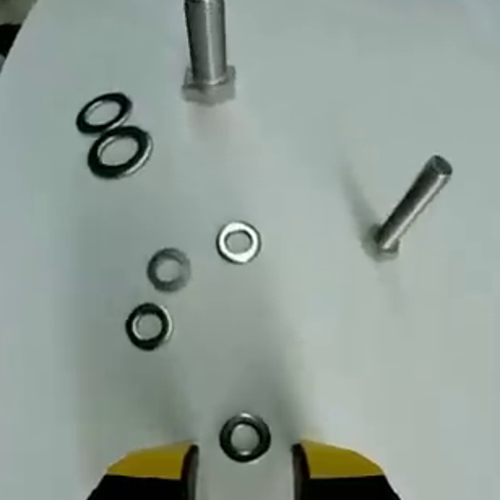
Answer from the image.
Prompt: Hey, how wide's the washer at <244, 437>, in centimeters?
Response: 1.9 cm

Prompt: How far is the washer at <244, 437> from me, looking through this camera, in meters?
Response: 0.123 m

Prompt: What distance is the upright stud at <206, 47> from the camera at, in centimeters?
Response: 14.0 cm

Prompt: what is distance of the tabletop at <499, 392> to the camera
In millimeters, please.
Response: 122 mm

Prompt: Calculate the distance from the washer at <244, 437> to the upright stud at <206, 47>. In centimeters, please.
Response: 17.8 cm

